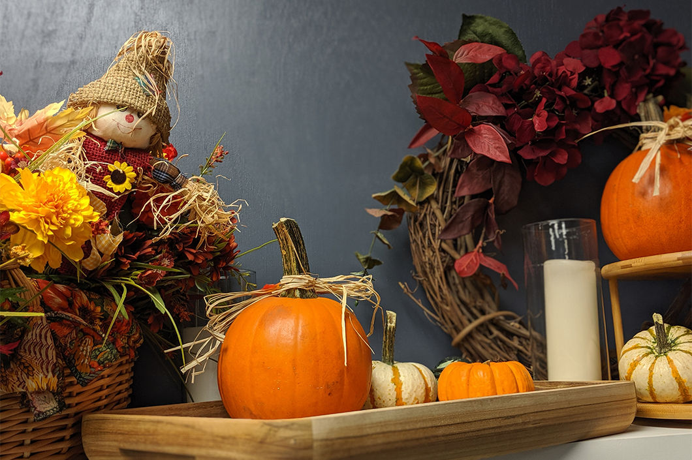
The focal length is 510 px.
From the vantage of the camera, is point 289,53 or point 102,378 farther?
point 289,53

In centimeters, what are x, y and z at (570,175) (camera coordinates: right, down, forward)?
(47, -11, 105)

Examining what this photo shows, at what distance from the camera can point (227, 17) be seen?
37.4 inches

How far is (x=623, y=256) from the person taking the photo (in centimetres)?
88

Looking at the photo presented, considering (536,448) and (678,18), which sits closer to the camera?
(536,448)

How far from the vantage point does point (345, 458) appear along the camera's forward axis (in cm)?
41

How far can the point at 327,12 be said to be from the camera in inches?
39.5

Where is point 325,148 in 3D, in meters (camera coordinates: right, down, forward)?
(-0.04, -0.16, 0.97)

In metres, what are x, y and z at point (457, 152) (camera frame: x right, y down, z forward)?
(0.20, -0.14, 0.91)

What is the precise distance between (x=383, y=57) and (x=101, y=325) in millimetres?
731

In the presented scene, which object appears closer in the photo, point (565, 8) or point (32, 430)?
point (32, 430)

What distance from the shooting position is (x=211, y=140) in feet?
3.01

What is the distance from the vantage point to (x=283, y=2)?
0.98 m

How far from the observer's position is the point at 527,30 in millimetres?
1069

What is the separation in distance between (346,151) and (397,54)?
0.23 metres

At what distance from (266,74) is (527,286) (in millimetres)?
625

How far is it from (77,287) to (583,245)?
30.7 inches

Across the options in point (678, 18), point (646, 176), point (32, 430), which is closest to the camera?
point (32, 430)

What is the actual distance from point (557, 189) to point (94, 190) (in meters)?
0.86

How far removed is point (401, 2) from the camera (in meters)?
1.04

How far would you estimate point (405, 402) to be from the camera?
2.21 ft

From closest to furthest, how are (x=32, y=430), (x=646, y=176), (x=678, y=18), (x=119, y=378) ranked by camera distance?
(x=32, y=430)
(x=119, y=378)
(x=646, y=176)
(x=678, y=18)

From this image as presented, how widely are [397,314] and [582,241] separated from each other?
1.16ft
